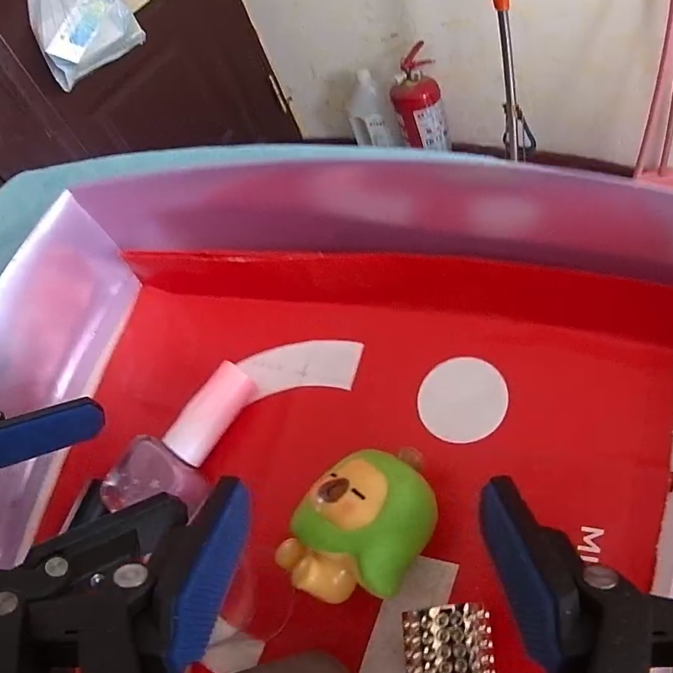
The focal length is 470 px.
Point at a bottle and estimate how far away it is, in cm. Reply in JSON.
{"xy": [372, 122], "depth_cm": 113.0}
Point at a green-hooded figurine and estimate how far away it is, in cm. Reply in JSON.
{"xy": [368, 516], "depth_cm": 11.8}
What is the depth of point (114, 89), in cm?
74.0
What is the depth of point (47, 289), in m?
0.202
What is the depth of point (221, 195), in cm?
16.9
